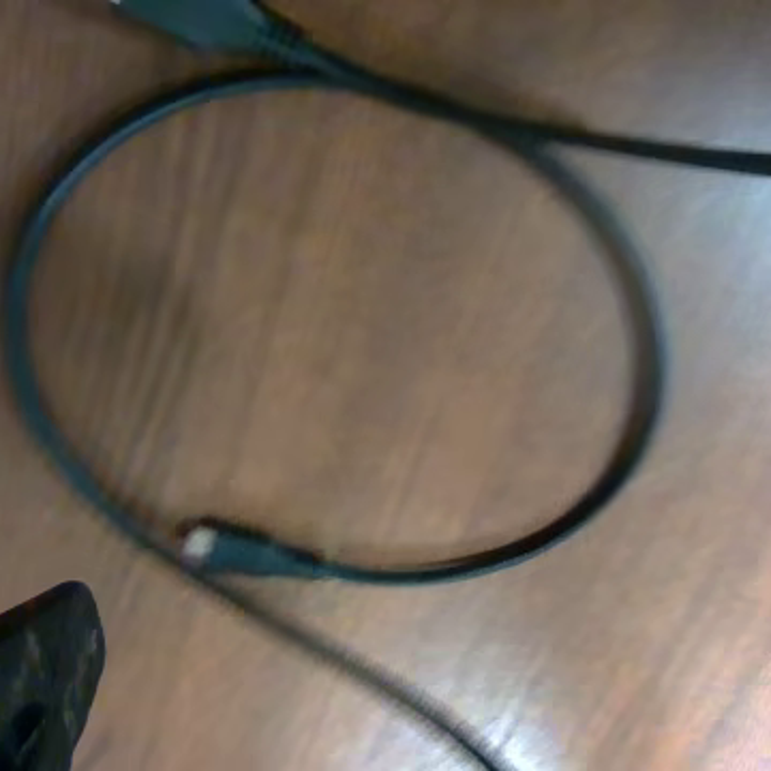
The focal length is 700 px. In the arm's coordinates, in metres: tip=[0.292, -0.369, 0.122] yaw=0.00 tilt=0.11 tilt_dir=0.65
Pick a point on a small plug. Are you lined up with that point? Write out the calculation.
Small plug: at (228, 547)
Going straight down, the gripper lands at: (408, 347)
Error right in the picture ≈ -0.062 m
Error up in the picture ≈ -0.070 m
Picture right, in the arm's axes = (cos(yaw), sin(yaw)) = (cos(0.00), sin(0.00)) = (1.000, 0.000)
Picture up, in the arm's axes = (-sin(yaw), cos(yaw)) = (0.000, 1.000)
Move = error right · picture right + error up · picture up = -0.062 · (1.000, 0.000) + (-0.070) · (0.000, 1.000) = (-0.062, -0.070) m
Target = tip + move = (0.292, -0.369) + (-0.062, -0.070) = (0.230, -0.439) m
Distance to move = √((-0.062)² + (-0.070)²) = 0.094 m
Lined up (within 0.02 m)? 0.094 ≥ 0.02, so no
